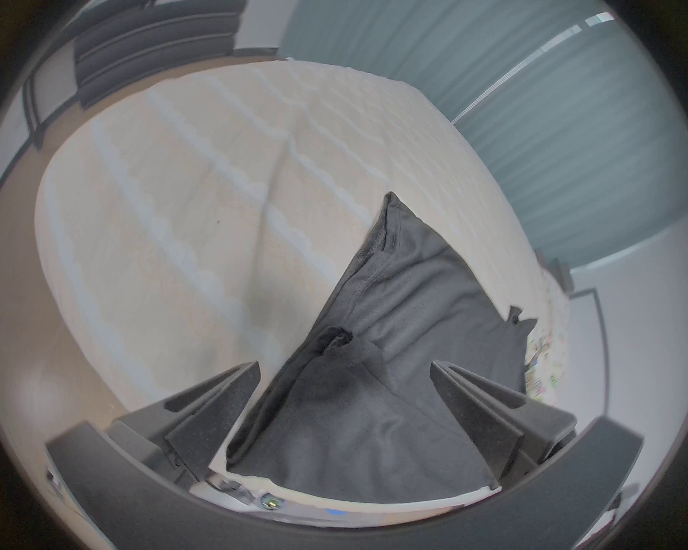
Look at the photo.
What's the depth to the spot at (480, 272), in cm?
Its depth is about 31.0 centimetres.

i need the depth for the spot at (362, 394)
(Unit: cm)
It's roughly 12.8 centimetres from the lens.

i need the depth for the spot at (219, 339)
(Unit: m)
Estimated at 0.103 metres.

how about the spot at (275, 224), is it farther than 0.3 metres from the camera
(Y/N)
N

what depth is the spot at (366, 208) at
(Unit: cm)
That's 19.9 centimetres.

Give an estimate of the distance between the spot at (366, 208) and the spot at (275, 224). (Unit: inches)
I get 4.1 inches.

